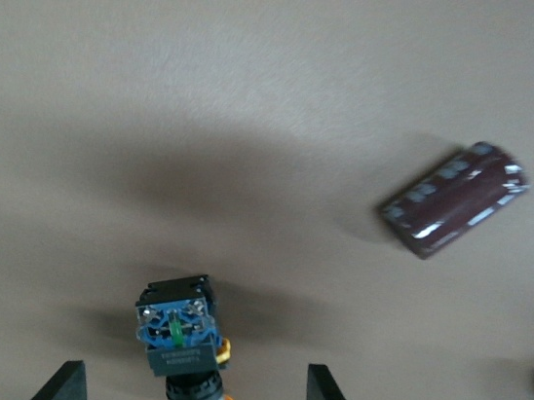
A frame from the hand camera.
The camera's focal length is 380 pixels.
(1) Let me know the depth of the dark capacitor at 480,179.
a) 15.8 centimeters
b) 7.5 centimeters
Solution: a
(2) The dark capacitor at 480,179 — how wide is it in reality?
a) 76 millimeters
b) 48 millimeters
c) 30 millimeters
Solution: c
